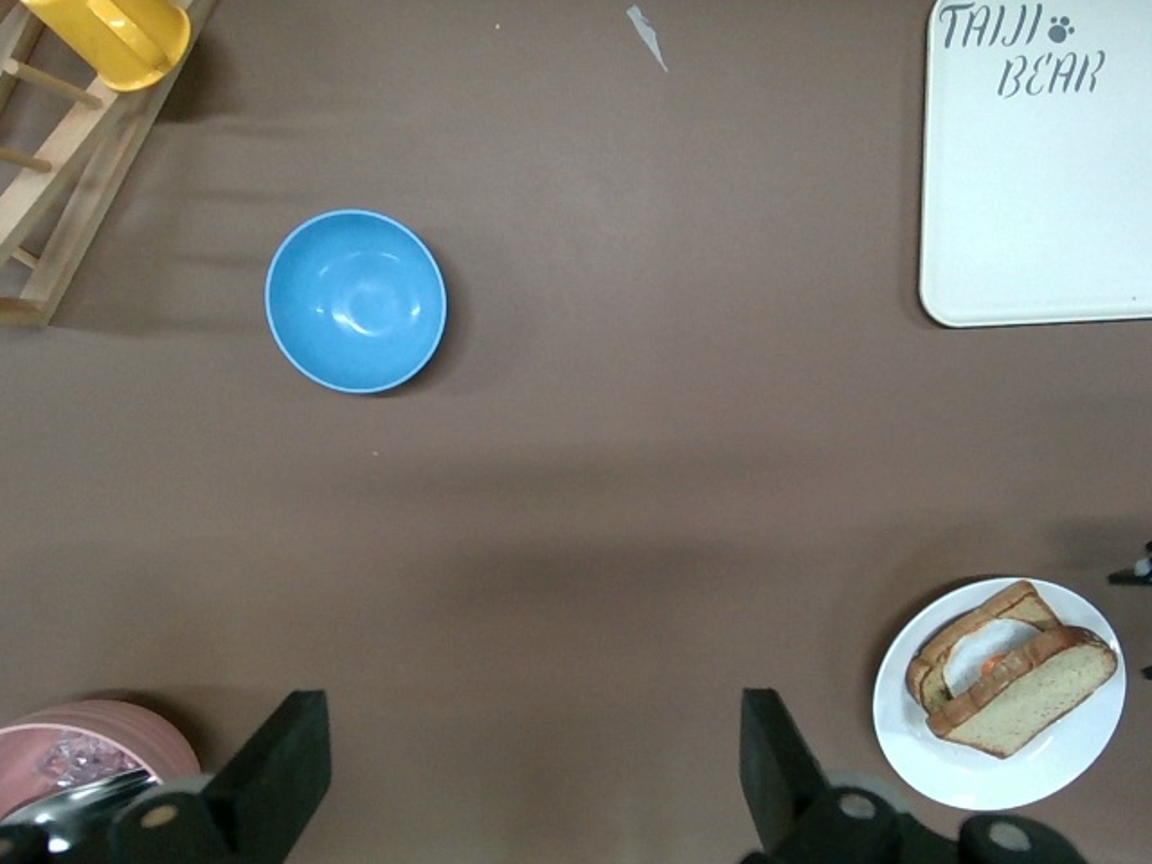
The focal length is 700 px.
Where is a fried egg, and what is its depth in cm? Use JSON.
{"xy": [981, 648], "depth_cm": 59.0}
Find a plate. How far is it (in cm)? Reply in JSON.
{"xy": [958, 774], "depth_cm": 63.7}
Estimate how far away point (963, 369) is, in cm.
58.8
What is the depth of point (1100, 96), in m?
0.55
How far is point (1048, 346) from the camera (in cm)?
58.5
